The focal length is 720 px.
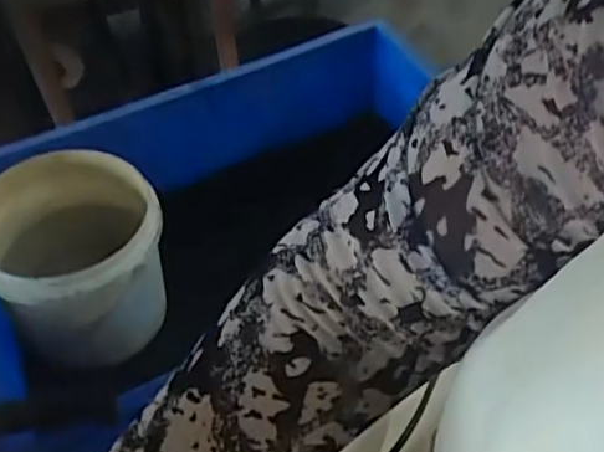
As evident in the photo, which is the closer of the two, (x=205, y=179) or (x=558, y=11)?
(x=558, y=11)

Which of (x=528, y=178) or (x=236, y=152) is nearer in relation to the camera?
(x=528, y=178)

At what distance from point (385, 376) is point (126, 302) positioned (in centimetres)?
38.4

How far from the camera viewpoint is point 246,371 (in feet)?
0.931

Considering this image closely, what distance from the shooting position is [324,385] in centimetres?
28.7

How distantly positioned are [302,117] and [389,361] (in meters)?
0.629

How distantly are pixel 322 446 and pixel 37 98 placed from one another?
1.226 m

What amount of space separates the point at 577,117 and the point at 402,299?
91mm

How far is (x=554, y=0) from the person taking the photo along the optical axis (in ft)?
0.717

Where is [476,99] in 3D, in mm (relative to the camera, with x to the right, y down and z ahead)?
(56, -40, 231)

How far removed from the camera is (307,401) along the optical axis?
0.287 meters

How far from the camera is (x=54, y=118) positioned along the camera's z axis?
1412mm

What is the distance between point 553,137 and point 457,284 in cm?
6.2

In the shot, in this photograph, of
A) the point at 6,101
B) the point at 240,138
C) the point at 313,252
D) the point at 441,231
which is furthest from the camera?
the point at 6,101

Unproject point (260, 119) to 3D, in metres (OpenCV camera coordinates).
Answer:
(-0.049, -0.124, 0.845)

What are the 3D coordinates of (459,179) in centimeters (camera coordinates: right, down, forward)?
(5.1, -1.5, 23.3)

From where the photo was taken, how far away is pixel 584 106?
0.670 feet

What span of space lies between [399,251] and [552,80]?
77 millimetres

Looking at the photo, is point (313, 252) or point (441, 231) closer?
point (441, 231)

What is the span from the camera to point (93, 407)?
1.716 ft

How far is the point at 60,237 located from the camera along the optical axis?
677mm

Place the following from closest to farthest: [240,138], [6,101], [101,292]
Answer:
[101,292], [240,138], [6,101]

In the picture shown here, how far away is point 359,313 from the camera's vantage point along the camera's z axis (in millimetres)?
274
